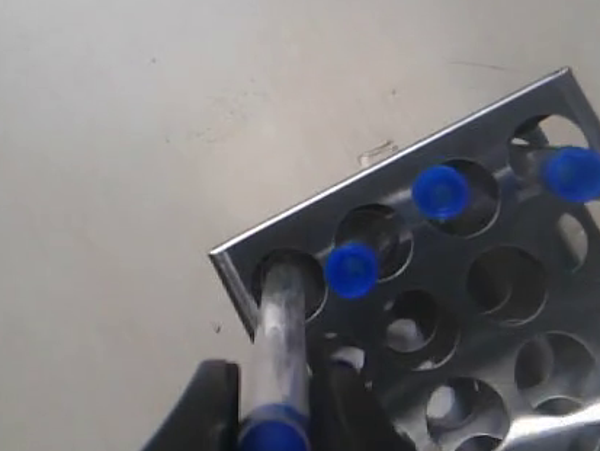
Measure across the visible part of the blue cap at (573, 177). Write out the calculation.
Physical span ≈ 1.2 cm
Edge pixels: (563, 198), (587, 150)
Span in the image = √((587 − 563)² + (198 − 150)²) = 54 px
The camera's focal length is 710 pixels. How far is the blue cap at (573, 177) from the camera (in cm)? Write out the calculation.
Depth = focal length × physical span ÷ span in the image = 710 × 1.2 ÷ 54 = 15.8 cm
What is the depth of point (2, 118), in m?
0.289
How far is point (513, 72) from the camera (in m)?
0.277
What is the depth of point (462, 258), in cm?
18.9
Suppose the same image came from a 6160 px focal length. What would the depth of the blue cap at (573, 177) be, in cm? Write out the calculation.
Depth = focal length × physical span ÷ span in the image = 6160 × 1.2 ÷ 54 = 136.9 cm
